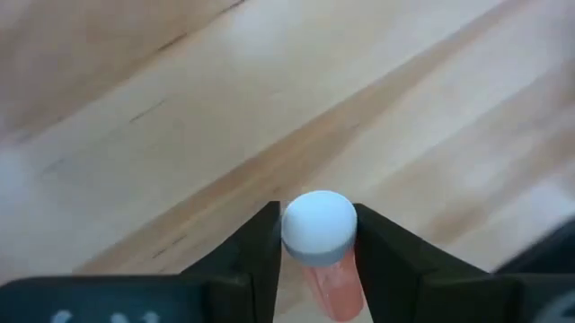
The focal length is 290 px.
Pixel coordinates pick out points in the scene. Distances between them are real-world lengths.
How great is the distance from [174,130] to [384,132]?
0.086 metres

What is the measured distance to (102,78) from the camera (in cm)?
8.3

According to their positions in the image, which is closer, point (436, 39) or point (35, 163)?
point (35, 163)

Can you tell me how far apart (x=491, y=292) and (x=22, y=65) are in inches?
4.44

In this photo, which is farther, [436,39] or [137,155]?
[436,39]

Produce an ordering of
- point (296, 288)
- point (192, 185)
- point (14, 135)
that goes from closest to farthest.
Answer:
point (14, 135), point (192, 185), point (296, 288)

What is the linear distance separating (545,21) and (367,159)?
103 mm

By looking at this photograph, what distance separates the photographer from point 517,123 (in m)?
0.157

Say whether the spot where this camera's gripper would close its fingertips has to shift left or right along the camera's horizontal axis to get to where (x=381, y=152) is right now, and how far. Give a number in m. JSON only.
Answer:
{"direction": "right", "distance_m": 0.031}

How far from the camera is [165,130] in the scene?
0.095m

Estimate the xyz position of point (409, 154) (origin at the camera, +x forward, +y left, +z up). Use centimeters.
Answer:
(13.9, -5.7, 0.4)

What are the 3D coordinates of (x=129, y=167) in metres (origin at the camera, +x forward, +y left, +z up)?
(0.096, 0.053, -0.001)

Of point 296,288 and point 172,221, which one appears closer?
point 172,221

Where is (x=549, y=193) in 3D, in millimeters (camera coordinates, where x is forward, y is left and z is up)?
(205, -184, -21)

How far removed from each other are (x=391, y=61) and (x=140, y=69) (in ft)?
0.292

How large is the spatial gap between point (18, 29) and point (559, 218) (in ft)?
1.088

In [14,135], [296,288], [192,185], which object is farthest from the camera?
[296,288]

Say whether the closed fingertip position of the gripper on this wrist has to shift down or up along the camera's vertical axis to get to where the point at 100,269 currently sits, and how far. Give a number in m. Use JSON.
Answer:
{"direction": "down", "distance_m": 0.021}

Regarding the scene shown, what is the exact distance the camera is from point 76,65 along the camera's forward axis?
0.079 meters

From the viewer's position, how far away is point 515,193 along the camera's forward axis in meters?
0.189

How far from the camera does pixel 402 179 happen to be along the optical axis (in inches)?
5.72

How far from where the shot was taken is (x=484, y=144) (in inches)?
6.10

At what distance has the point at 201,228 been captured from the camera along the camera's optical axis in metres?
0.117

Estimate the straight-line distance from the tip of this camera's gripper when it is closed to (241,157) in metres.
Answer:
0.036

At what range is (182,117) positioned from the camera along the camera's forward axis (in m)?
0.095

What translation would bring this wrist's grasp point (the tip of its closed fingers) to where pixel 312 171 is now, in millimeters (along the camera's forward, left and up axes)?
(14, 1, 16)
